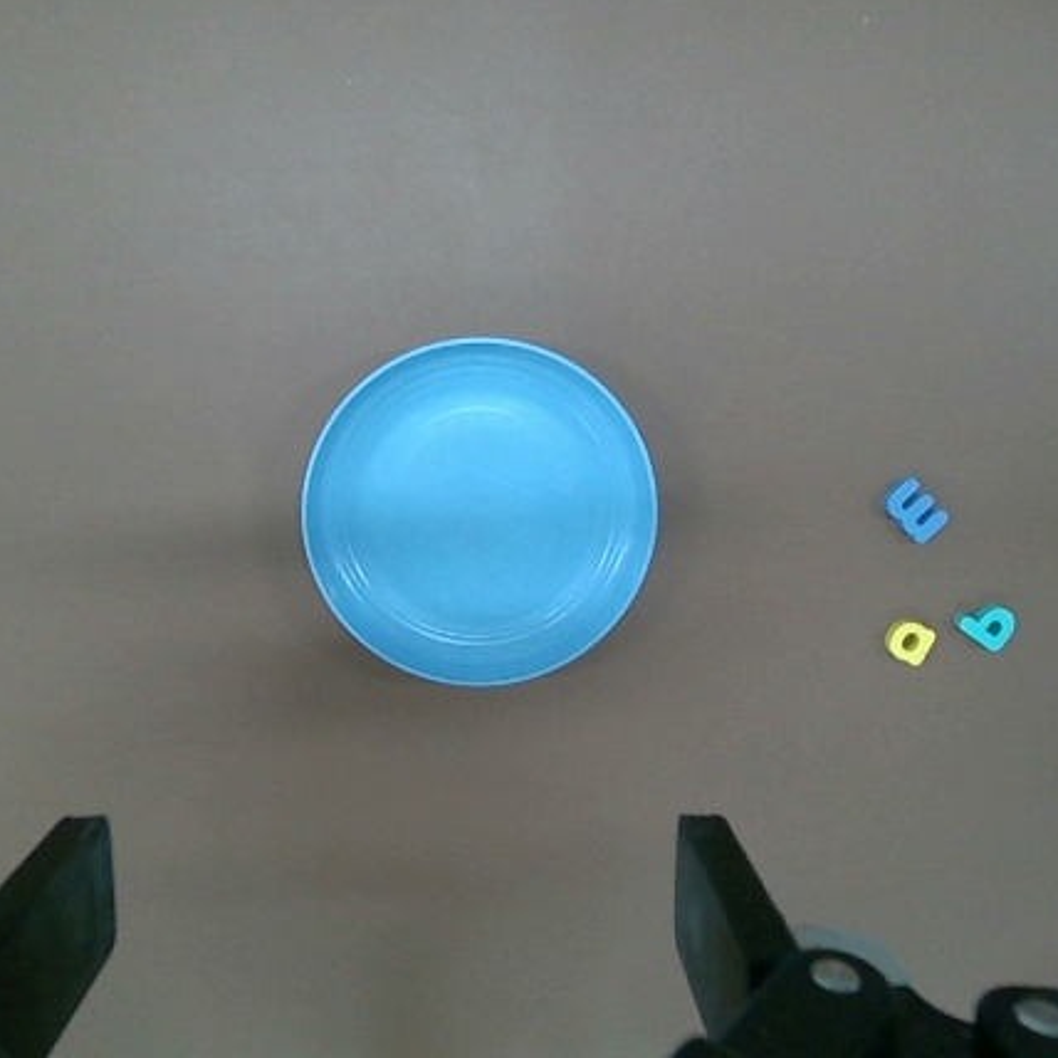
What's the minimum gripper opening that fits around the blue plate? (in m) Leave out the unit.
0.20
